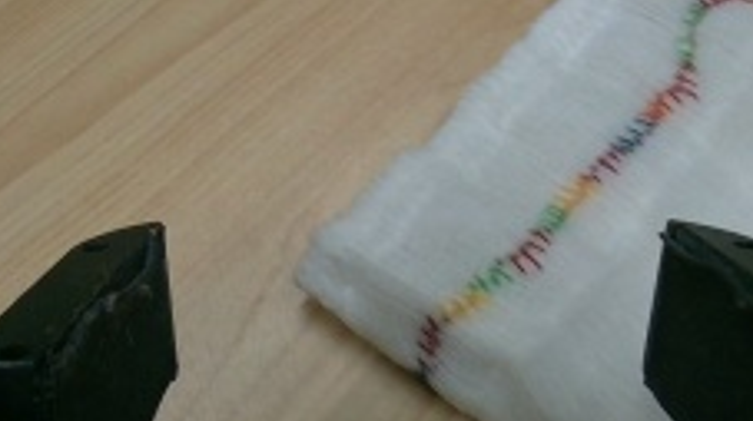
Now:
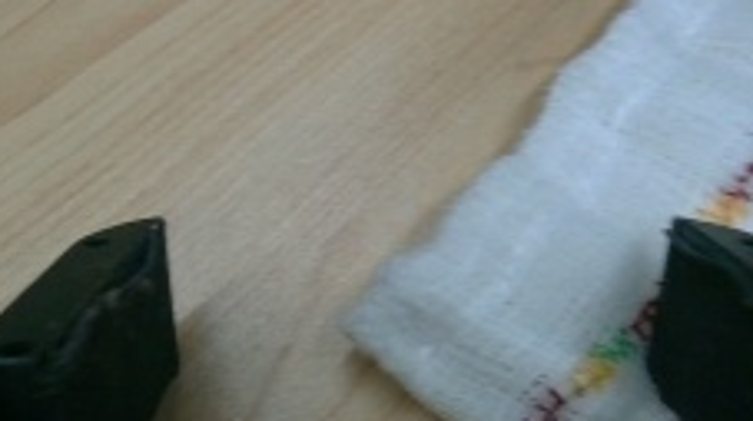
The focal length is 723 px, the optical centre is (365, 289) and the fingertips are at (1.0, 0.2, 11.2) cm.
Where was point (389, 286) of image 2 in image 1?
[318, 245]
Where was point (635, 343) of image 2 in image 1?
[508, 273]
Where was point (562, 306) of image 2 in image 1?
[441, 248]
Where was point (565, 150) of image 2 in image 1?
[462, 143]
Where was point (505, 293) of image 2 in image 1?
[399, 241]
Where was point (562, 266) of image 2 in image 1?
[444, 220]
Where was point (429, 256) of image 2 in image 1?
[347, 220]
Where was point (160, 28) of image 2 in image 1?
[173, 71]
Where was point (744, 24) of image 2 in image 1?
[613, 47]
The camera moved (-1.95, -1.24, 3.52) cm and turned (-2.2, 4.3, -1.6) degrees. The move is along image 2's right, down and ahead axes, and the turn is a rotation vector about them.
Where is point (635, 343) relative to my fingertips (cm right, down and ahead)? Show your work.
Same point in image 1: (508, 273)
Lens distortion: small
Without the rotation = (508, 273) rotated by (2.2, -4.3, 1.6) degrees = (453, 249)
Disparity in x = 453 - 635 = -182 px
Pixels from centre = 453 - 365 = 88 px
Depth = (focal length * move right - pixels from centre * move ahead) / disparity = (723 * (-1.95) - 88 * 3.52) / (-182) = (-1409.85 - 309.76) / (-182) = -1719.61 / (-182) = 9.4 cm
Right of the camera = (x - centre x) * depth / focal length = (635 - 365) * 9.4 / 723 = 3.5 cm
Down from the camera = (y - centre y) * depth / focal length = (343 - 289) * 9.4 / 723 = 0.7 cm
From the fingertips = (right, down, depth) - fingertips = (3.5, 0.7, 9.4) - (1.0, 0.2, 11.2) = (2.5, 0.5, -1.8) cm
Between the fingers? maybe
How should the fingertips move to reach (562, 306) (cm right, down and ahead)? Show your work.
Same point in image 1: (441, 248)
Lens distortion: small
Without the rotation = (441, 248) rotated by (2.2, -4.3, 1.6) degrees = (388, 222)
Disparity in x = 388 - 562 = -174 px
Pixels from centre = 388 - 365 = 23 px
Depth = (focal length * move right - pixels from centre * move ahead) / disparity = (723 * (-1.95) - 23 * 3.52) / (-174) = (-1409.85 - 80.96) / (-174) = -1490.81 / (-174) = 8.6 cm
Right of the camera = (x - centre x) * depth / focal length = (562 - 365) * 8.6 / 723 = 2.3 cm
Down from the camera = (y - centre y) * depth / focal length = (306 - 289) * 8.6 / 723 = 0.2 cm
From the fingertips = (right, down, depth) - fingertips = (2.3, 0.2, 8.6) - (1.0, 0.2, 11.2) = (1.3, 0.0, -2.6) cm
Between the fingers? yes
